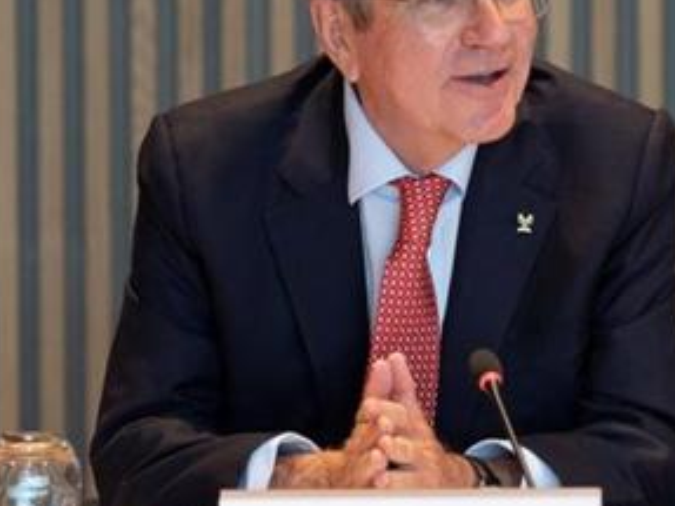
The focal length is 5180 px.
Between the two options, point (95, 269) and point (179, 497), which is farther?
point (95, 269)

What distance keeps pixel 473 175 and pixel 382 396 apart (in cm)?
83

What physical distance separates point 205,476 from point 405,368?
27 centimetres

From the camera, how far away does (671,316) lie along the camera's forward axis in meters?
6.84

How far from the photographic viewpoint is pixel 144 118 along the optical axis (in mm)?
10126

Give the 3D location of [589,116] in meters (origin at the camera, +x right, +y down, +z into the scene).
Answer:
(0.34, -0.19, 7.02)

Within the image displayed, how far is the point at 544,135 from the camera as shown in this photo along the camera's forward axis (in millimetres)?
6951

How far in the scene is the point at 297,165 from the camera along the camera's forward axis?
6830mm

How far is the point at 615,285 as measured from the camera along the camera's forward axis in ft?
22.2

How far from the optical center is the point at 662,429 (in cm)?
653

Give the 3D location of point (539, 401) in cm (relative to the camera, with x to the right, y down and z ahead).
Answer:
(26, 19, 673)

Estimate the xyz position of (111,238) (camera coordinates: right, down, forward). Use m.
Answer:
(-0.44, -0.03, 10.16)

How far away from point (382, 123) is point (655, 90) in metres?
3.39

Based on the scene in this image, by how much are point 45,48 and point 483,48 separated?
369cm

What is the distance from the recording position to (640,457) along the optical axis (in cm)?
625

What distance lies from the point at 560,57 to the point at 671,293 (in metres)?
3.34

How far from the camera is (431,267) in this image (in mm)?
6722

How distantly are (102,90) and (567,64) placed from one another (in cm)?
92

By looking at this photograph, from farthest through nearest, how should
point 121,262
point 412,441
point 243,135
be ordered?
point 121,262 > point 243,135 > point 412,441

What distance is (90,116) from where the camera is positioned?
10.2 meters

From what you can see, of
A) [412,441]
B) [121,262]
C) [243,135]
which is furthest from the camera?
[121,262]

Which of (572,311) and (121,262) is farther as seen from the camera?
(121,262)

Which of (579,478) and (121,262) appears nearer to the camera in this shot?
(579,478)
